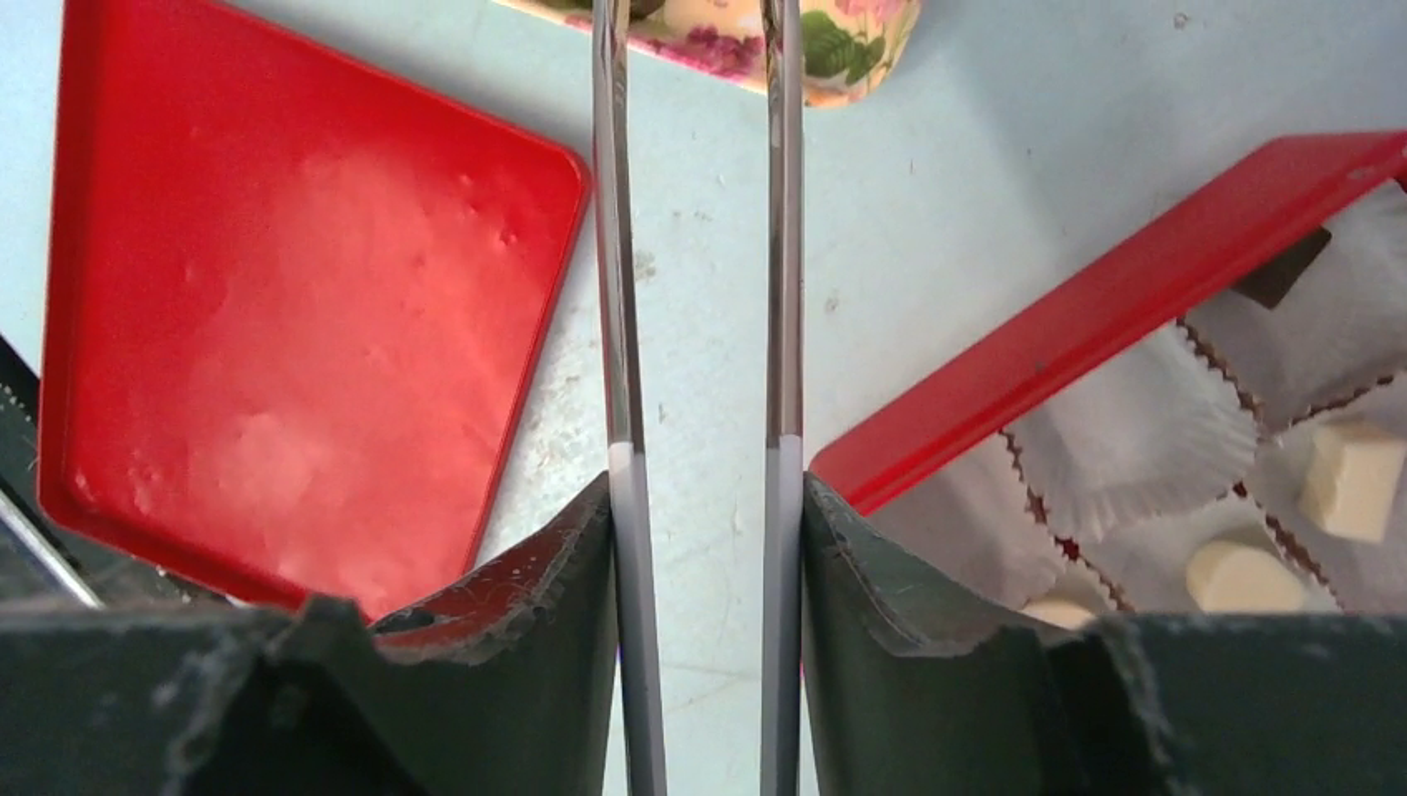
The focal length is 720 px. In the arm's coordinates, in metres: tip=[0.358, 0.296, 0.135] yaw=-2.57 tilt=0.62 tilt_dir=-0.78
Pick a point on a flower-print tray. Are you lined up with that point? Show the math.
Flower-print tray: at (701, 33)
Going straight down, the gripper lands at: (760, 353)
Gap right in the image ≈ -0.019 m
Gap up in the image ≈ 0.109 m
Image right, in the arm's axes = (cos(yaw), sin(yaw)) = (cos(-2.57), sin(-2.57)) = (-0.841, -0.541)
Image up, in the arm's axes = (-sin(yaw), cos(yaw)) = (0.541, -0.841)
Move = gap right × image right + gap up × image up = -0.019 × (-0.841, -0.541) + 0.109 × (0.541, -0.841) = (0.075, -0.081) m
New position = tip + move = (0.358, 0.296) + (0.075, -0.081) = (0.433, 0.215) m
Length of the move = √(0.075² + (-0.081)²) = 0.110 m
Lined up (within 0.02 m)? 0.110 ≥ 0.02, so no
